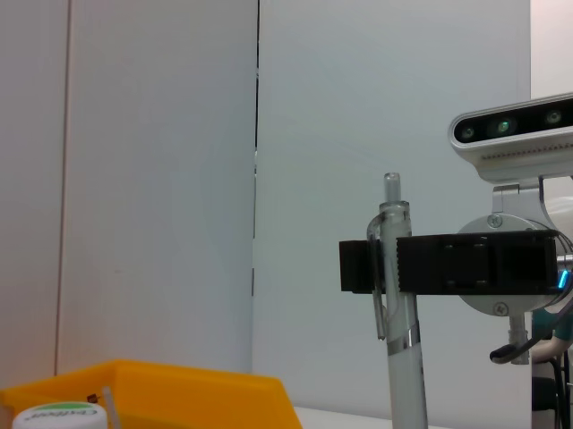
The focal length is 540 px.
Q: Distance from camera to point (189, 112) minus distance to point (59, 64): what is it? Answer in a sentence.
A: Point (189, 112) is farther by 20.0cm.
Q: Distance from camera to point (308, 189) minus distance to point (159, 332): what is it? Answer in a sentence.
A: Point (308, 189) is farther by 21.1cm.
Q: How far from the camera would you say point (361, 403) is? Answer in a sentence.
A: It's roughly 79.4cm from the lens.
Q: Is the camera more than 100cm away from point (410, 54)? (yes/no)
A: no
